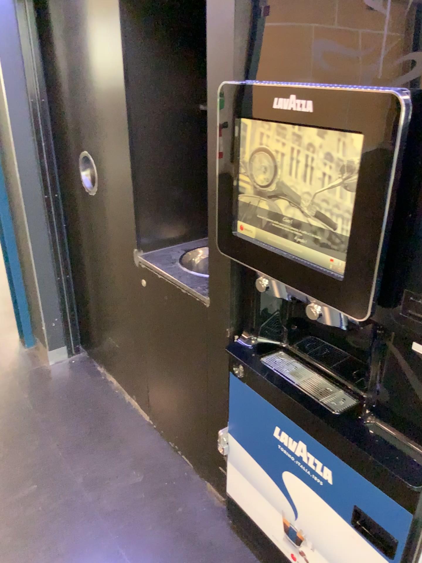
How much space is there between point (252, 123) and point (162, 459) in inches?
59.3

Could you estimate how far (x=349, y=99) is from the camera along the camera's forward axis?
81 centimetres

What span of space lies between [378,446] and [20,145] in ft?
6.44

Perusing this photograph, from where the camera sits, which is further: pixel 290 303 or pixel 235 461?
pixel 235 461

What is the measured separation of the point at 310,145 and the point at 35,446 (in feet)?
5.94

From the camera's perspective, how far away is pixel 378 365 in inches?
40.6

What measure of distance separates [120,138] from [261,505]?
1.37 metres

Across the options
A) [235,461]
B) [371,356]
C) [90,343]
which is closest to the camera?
[371,356]

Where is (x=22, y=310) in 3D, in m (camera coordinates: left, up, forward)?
(1.12, -0.21, 2.79)

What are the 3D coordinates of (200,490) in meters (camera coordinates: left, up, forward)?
(0.04, -0.85, 1.86)

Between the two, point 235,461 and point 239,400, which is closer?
point 239,400

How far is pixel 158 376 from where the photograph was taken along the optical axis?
2031 mm

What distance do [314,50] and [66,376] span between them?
216cm

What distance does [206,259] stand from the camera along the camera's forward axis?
5.35 feet

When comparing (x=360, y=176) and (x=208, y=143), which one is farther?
(x=208, y=143)

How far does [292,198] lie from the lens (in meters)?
1.02

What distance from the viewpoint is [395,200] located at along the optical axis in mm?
810

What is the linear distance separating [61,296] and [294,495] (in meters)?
1.66

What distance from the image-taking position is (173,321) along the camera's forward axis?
1793 millimetres

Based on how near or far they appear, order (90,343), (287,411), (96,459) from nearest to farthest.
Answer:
(287,411), (96,459), (90,343)

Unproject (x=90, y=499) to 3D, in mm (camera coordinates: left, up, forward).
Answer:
(467, -872, 1825)

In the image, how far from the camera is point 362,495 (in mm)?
1105

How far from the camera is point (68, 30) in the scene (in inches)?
75.5
